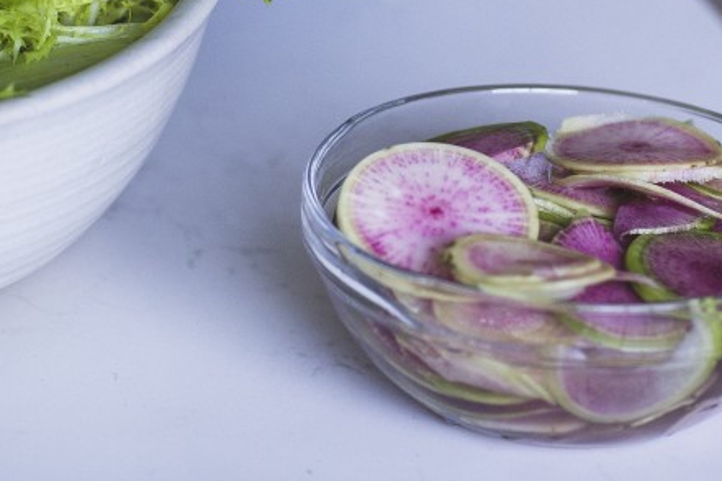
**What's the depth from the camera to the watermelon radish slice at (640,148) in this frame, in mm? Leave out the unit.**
724

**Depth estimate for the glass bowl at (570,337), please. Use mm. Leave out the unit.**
650

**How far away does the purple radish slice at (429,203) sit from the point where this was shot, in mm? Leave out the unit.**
697

